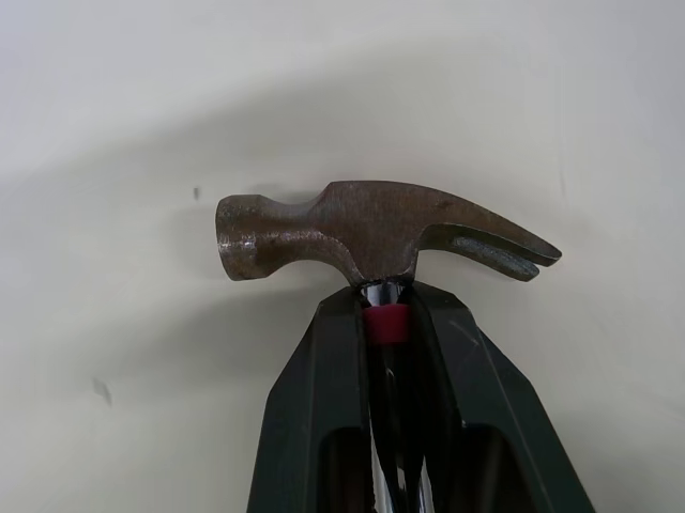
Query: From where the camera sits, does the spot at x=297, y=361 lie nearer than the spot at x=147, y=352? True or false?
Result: true
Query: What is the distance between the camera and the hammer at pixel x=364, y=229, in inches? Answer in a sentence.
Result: I'd say 3.6 inches.
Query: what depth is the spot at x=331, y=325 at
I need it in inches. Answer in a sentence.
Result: It's about 3.0 inches away.
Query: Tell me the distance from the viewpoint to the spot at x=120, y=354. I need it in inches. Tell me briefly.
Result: Roughly 4.0 inches.
